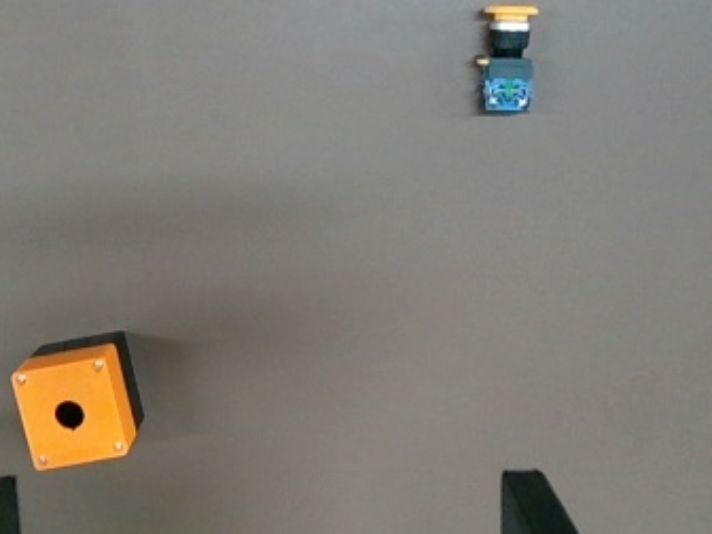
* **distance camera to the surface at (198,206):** 63 cm
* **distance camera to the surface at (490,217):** 64 cm
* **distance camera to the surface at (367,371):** 67 cm
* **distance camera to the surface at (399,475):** 69 cm
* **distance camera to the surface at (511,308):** 66 cm
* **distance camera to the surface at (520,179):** 63 cm
